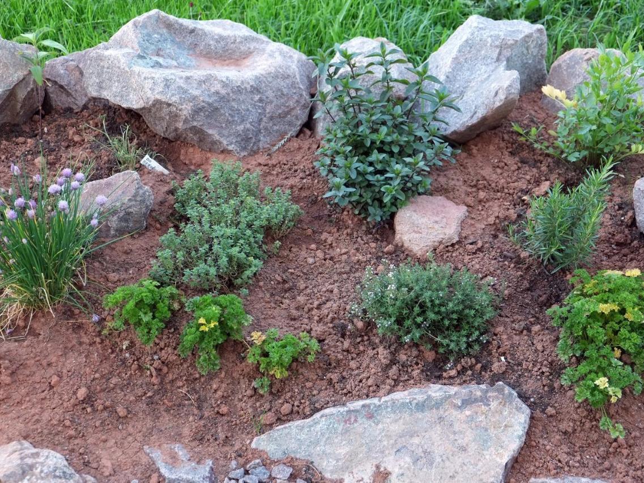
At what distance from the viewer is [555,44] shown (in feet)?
20.2

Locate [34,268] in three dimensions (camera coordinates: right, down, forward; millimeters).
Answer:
(-1513, 140, 3418)

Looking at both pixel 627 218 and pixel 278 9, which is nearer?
pixel 627 218

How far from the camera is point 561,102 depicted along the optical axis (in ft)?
17.1

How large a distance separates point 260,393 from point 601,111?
2.98 meters

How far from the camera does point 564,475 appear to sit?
3166 millimetres

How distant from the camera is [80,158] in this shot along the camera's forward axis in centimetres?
478

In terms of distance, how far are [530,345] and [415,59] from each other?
3.18m

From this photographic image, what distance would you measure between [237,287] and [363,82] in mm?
1944

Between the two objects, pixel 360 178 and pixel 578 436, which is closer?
pixel 578 436

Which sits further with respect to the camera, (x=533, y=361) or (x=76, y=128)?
(x=76, y=128)

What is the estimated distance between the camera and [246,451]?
10.6 feet

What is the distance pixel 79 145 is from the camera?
4908mm

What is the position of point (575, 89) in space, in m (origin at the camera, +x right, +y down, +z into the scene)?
(1.98, -1.19, 5.18)

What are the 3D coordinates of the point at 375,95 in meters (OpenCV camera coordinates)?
(0.38, -1.04, 4.72)

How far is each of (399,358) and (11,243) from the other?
2.14 m

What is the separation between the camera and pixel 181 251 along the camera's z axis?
3.88m

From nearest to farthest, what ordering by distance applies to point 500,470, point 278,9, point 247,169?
point 500,470 → point 247,169 → point 278,9

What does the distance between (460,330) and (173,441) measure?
164 centimetres

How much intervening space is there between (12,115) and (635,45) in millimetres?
5389

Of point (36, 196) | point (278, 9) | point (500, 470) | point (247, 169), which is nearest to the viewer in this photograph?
point (500, 470)

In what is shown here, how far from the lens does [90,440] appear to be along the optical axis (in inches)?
125

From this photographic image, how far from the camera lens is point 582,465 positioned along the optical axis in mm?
3223
